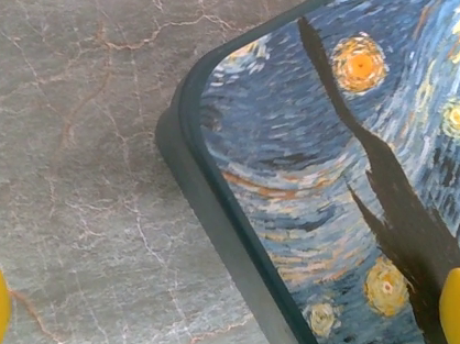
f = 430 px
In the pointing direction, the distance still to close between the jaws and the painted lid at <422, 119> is 2.0 cm.
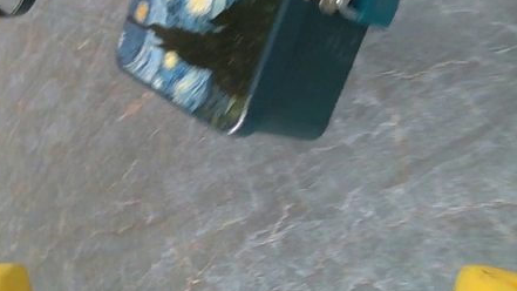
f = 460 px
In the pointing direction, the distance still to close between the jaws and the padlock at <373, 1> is 16.8 cm.
